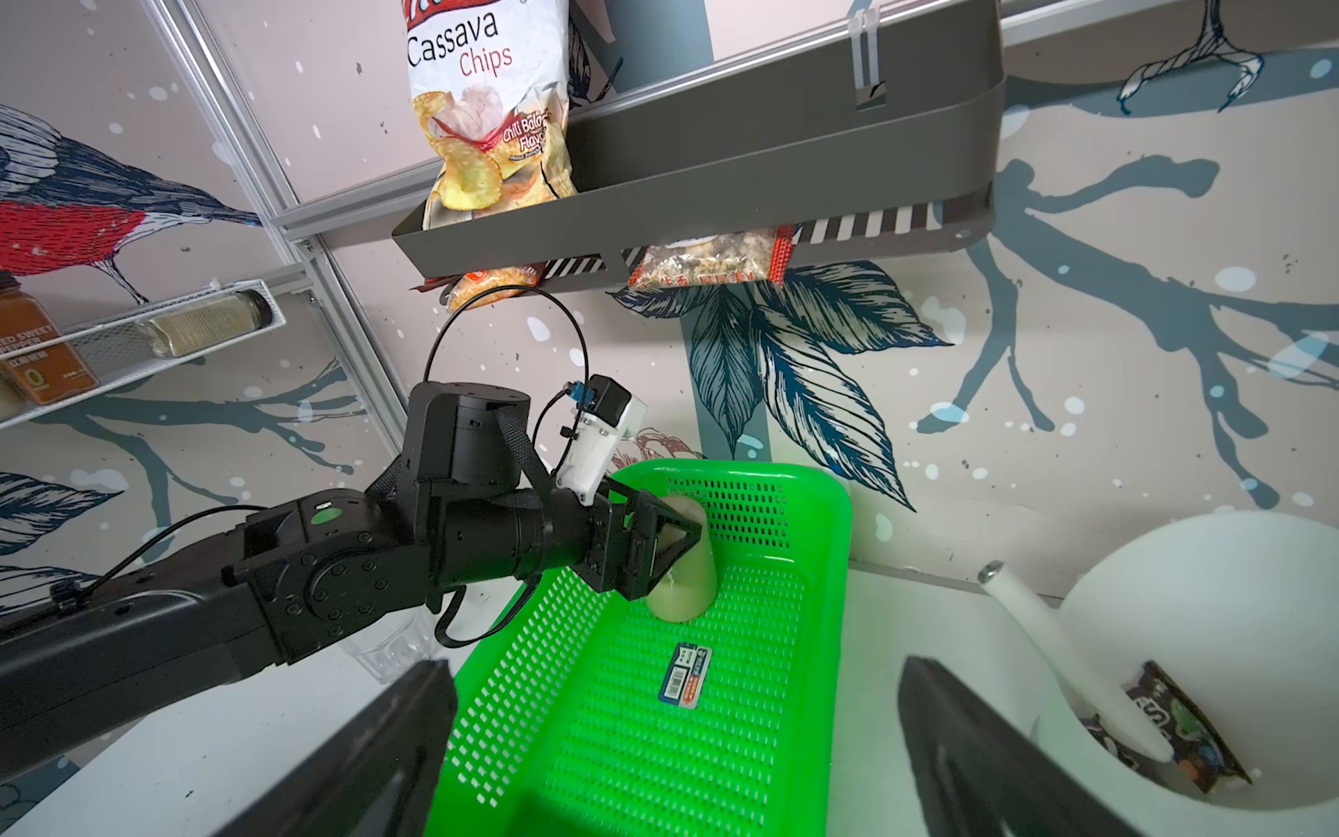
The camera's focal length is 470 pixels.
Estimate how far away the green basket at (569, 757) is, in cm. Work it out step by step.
Actual size ≈ 25.8 cm
Opposite edges: (488, 640), (836, 670)
Apparent size = sqrt((836 - 488)^2 + (670 - 640)^2) = 349 px
Distance = focal length * actual size / apparent size = 470 * 25.8 / 349 = 34.7 cm
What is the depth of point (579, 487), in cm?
36.6
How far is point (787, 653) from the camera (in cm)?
41.2
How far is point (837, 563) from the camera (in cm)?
36.4
